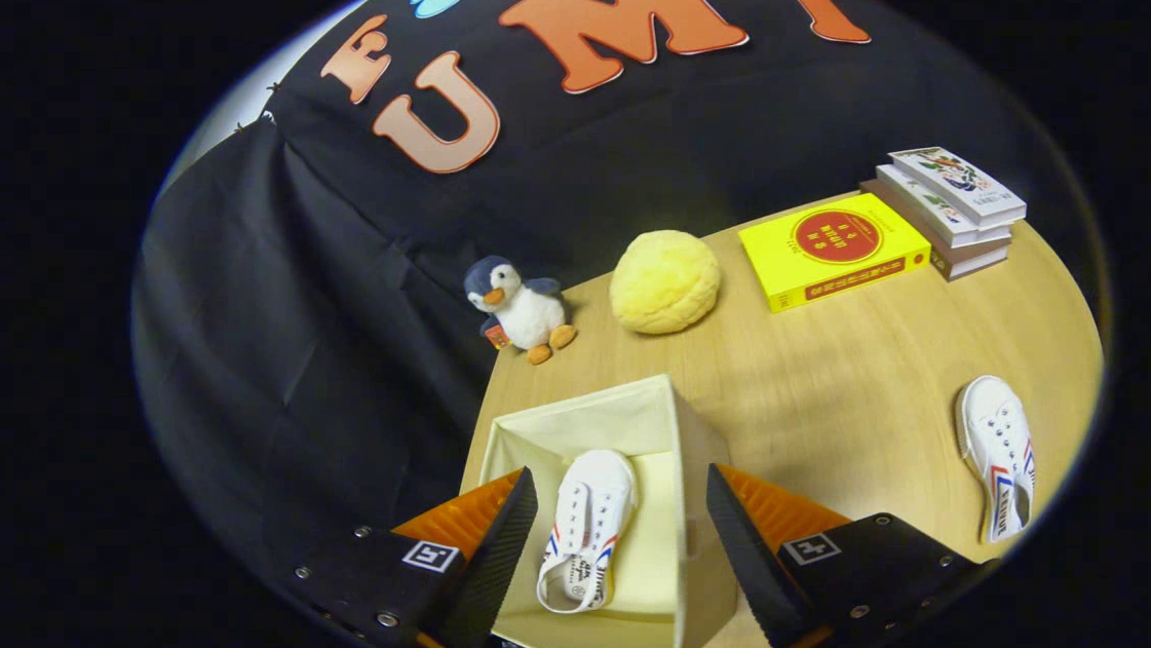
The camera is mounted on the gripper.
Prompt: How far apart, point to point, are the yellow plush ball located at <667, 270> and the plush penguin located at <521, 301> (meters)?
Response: about 0.265 m

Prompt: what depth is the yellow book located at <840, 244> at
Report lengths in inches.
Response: about 15.4 in

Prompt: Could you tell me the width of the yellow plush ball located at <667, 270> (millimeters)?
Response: about 147 mm

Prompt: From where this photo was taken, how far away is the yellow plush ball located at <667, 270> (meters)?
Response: about 0.429 m

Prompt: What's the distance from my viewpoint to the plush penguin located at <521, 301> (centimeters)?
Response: about 55.6 cm

